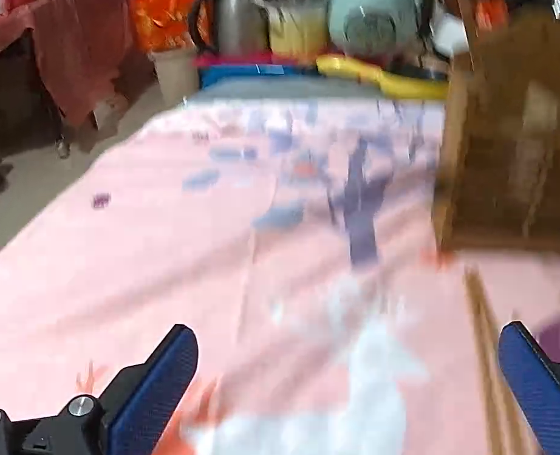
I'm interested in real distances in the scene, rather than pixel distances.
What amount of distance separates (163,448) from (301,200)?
0.240 metres

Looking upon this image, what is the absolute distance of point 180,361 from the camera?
103mm

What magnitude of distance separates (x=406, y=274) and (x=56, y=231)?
1.094ft

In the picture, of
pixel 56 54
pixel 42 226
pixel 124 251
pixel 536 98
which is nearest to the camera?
pixel 536 98

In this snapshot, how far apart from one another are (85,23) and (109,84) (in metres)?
0.390

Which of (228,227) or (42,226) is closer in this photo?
(228,227)

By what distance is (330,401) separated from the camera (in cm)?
18.7

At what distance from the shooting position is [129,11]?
1.639 meters

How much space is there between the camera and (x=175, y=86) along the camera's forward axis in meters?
1.815

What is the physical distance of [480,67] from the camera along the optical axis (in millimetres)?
242

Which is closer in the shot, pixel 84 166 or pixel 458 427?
pixel 458 427

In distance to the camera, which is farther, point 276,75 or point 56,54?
point 56,54

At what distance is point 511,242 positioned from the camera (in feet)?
0.850

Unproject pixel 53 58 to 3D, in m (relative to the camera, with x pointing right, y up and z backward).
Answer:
(-0.980, 0.675, -1.235)

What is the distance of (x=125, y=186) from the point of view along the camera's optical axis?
39.4cm

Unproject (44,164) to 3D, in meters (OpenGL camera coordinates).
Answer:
(-1.189, 0.295, -1.575)

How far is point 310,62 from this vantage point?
824mm

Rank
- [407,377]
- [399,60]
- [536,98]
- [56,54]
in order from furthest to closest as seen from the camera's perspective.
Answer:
[56,54]
[399,60]
[536,98]
[407,377]

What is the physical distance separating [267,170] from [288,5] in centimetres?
62.1

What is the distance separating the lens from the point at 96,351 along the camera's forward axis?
21.9 centimetres

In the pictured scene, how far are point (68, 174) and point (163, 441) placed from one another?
5.317 feet

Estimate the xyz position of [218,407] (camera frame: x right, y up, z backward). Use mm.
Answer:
(-37, -98, -188)

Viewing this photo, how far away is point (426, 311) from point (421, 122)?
0.341 m
